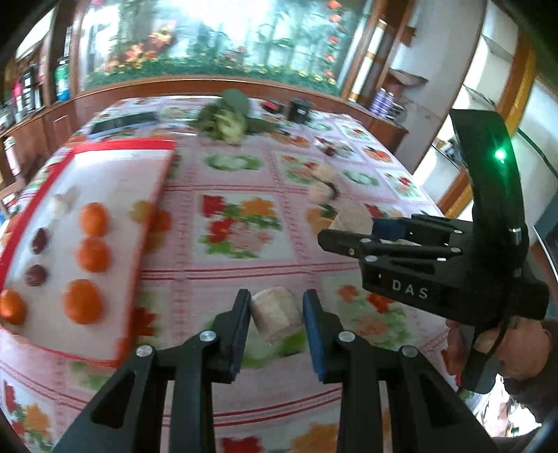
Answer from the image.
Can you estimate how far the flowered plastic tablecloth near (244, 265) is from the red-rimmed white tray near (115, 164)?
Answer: About 25.6 cm apart.
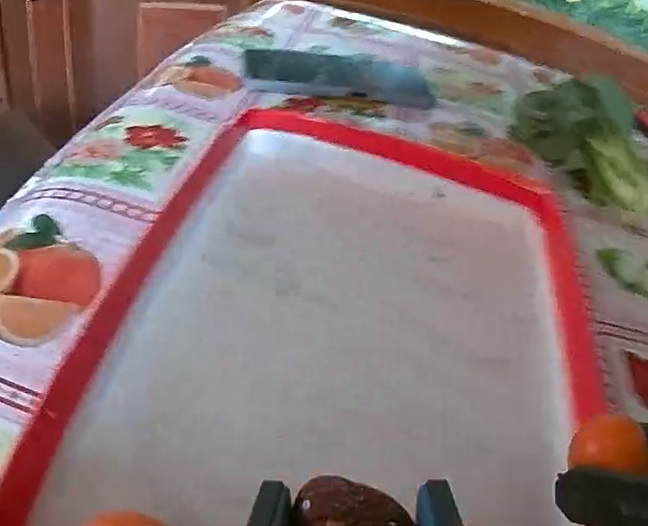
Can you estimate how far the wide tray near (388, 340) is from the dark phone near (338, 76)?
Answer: About 28.3 cm apart.
